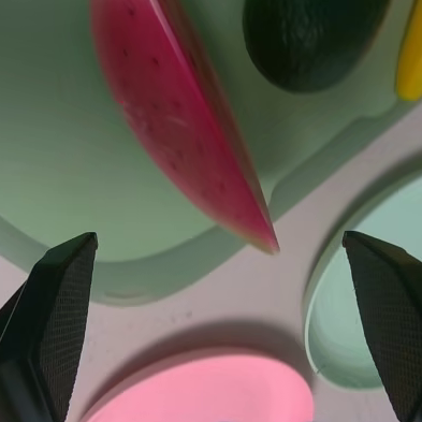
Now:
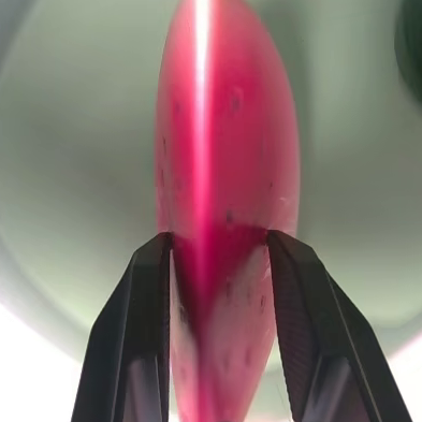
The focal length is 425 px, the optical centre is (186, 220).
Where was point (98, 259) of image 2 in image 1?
[18, 164]
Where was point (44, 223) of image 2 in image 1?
out of view
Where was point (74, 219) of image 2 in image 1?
out of view
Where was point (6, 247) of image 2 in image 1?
out of view
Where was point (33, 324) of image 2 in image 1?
out of view
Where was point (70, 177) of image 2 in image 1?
out of view
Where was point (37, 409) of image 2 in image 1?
out of view
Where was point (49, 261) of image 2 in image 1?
out of view
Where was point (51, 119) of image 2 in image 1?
out of view
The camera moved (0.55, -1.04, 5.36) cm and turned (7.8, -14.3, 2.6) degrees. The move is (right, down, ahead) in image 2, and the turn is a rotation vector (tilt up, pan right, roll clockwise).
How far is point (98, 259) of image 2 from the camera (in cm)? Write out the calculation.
Same point in image 1: (18, 164)
Lens distortion: small
With the camera's turn undone = (18, 164) rotated by (-7.8, 14.3, -2.6) degrees = (132, 229)
Parallax in x = 132 − 98 = 34 px
Pixels from centre = 132 − 186 = -54 px
Depth = (focal length × move right − pixels from centre × move ahead) / parallax = (425 × 0.55 − (-54) × 5.36) / 34 = (233.75 − (-289.44)) / 34 = 523.19 / 34 = 15.4 cm
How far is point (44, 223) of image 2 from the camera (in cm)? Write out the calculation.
Same point in image 1: out of view, so can't triangulate
Estimated depth ≈ 15.5 cm
